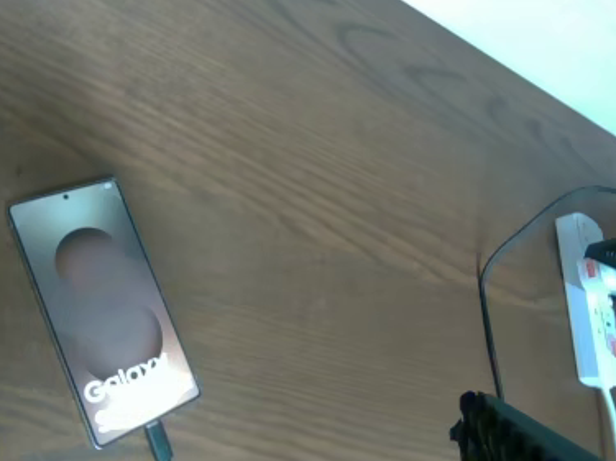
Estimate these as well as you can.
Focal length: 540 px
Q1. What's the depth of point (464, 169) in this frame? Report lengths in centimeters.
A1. About 63.2 centimeters

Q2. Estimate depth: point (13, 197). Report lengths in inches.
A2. About 12.7 inches

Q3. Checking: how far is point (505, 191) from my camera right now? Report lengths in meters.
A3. About 0.670 meters

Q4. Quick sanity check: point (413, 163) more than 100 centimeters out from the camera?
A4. No

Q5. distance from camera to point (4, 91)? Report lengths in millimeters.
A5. About 338 millimeters

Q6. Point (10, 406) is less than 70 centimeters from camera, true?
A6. Yes

